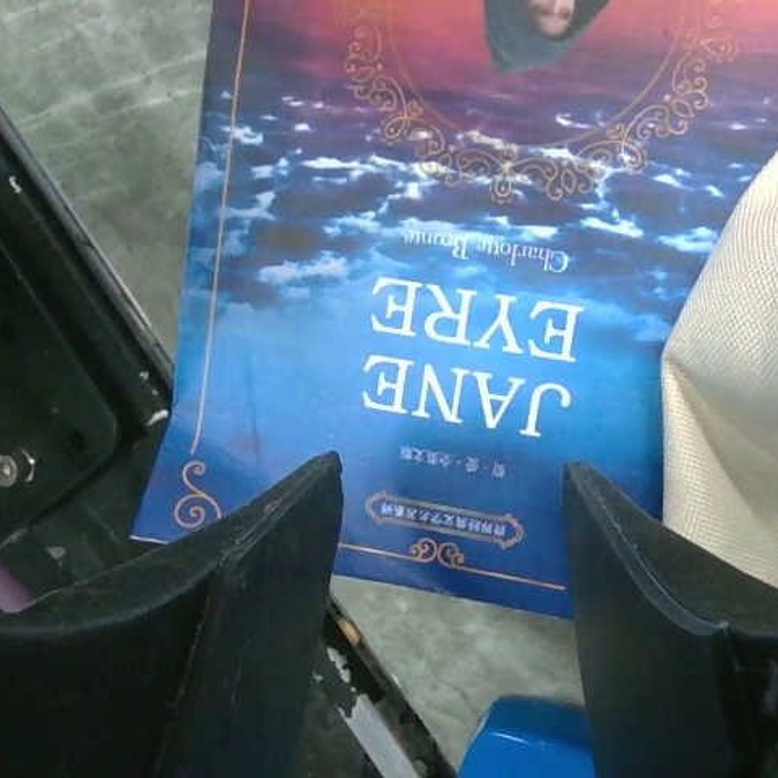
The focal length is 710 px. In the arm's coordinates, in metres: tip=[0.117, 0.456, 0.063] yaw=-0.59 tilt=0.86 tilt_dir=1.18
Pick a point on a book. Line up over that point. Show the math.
Book: pixel (480, 161)
Where the gripper would land: (473, 459)
Gap right in the image ≈ 0.002 m
Gap up in the image ≈ 0.070 m
Image right, in the arm's axes = (cos(yaw), sin(yaw)) = (cos(-0.59), sin(-0.59)) = (0.831, -0.556)
Image up, in the arm's axes = (-sin(yaw), cos(yaw)) = (0.556, 0.831)
Move = gap right × image right + gap up × image up = 0.002 × (0.831, -0.556) + 0.070 × (0.556, 0.831) = (0.041, 0.057) m
Goal = tip + move = (0.117, 0.456) + (0.041, 0.057) = (0.158, 0.513) m
Length of the move = √(0.041² + 0.057²) = 0.070 m
Lined up to begin with (within 0.02 m)? 0.070 ≥ 0.02, so no
